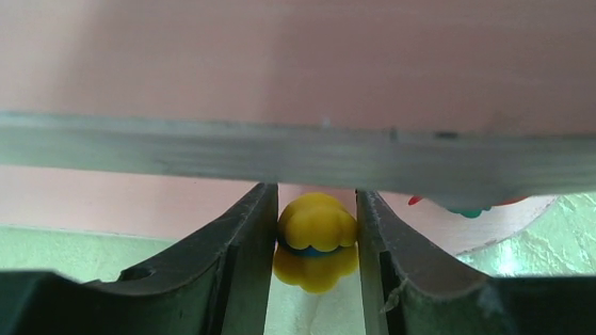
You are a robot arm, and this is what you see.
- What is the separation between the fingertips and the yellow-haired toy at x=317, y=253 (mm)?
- 26 mm away.
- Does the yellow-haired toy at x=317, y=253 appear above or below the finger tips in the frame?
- The yellow-haired toy at x=317, y=253 appears below the finger tips in the frame.
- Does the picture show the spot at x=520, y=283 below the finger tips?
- Yes.
